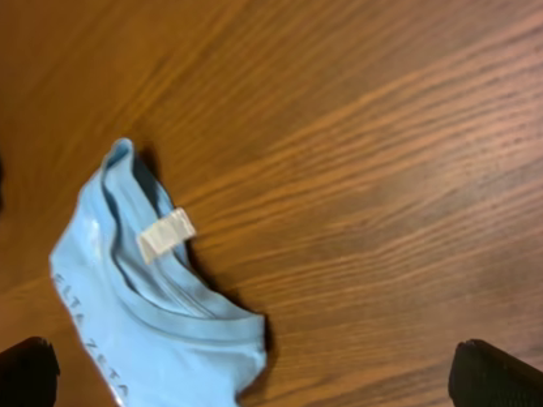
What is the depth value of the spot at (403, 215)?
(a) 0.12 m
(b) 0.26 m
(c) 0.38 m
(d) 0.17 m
b
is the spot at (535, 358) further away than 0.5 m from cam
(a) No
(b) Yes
a
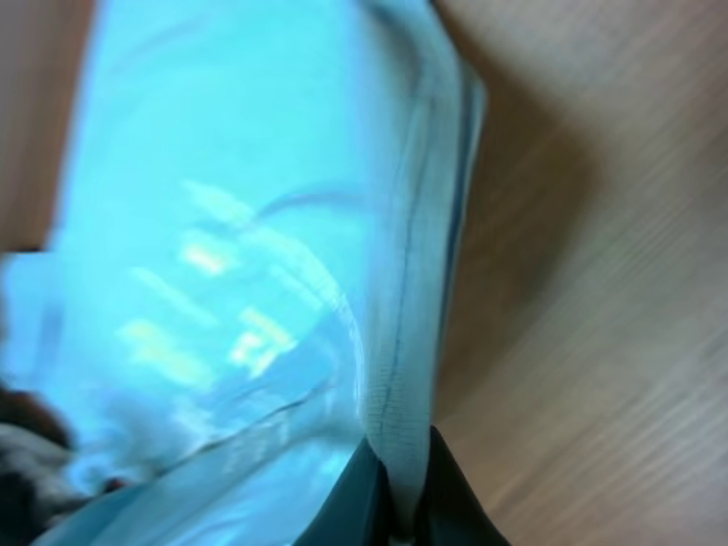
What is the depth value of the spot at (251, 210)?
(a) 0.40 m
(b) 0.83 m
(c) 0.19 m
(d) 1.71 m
a
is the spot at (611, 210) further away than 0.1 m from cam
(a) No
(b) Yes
b
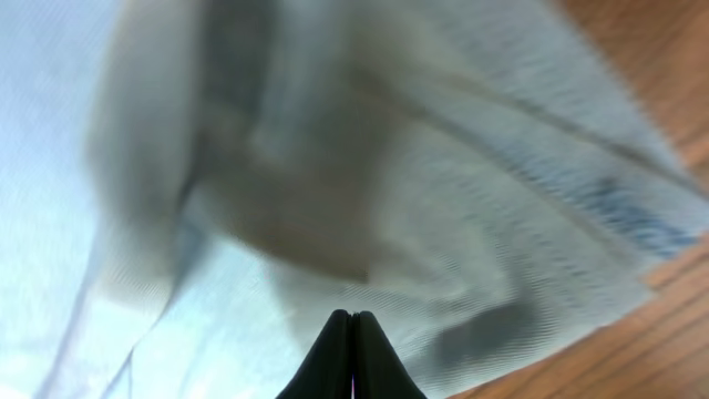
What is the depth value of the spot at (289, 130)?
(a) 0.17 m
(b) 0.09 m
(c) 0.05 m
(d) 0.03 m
b
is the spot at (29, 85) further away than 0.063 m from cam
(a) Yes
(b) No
a
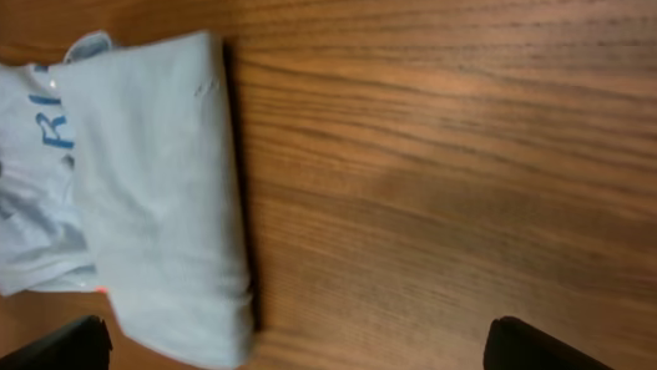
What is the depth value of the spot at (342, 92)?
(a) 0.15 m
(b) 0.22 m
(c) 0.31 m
b
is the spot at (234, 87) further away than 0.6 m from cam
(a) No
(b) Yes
a
